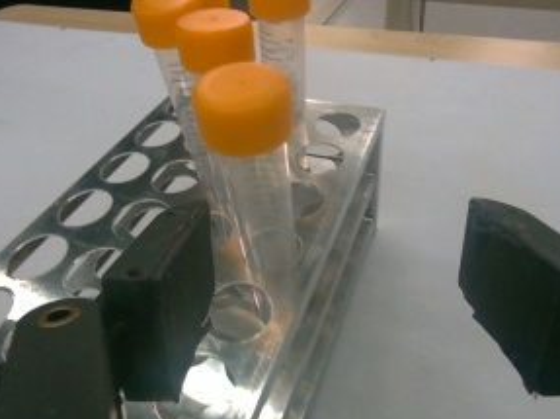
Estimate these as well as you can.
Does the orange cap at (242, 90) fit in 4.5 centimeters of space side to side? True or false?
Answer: true
